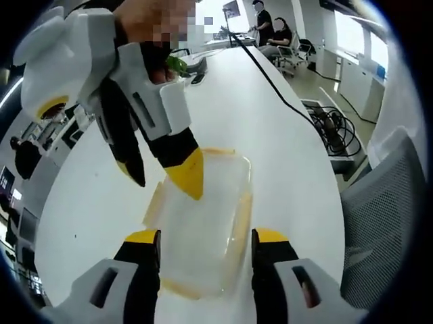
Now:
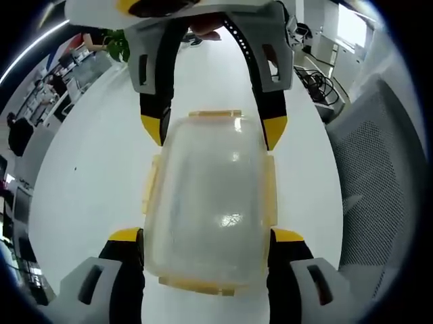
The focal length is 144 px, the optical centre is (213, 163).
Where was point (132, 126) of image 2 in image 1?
[125, 212]
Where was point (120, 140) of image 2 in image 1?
[114, 226]
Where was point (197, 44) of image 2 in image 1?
[199, 82]
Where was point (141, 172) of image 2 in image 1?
hidden
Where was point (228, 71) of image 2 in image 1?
[232, 134]
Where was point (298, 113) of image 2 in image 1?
[314, 208]
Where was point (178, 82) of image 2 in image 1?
hidden
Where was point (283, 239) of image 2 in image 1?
on the gripper
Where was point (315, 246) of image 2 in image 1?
out of view
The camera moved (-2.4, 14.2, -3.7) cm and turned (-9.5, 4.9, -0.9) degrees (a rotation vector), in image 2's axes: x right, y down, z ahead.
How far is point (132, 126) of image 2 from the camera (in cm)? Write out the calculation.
Match in image 1: (125, 212)
Lens distortion: too large to triangulate
Depth ≈ 28.1 cm
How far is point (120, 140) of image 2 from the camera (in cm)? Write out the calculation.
Match in image 1: (114, 226)
Lens distortion: too large to triangulate
Depth ≈ 26.7 cm
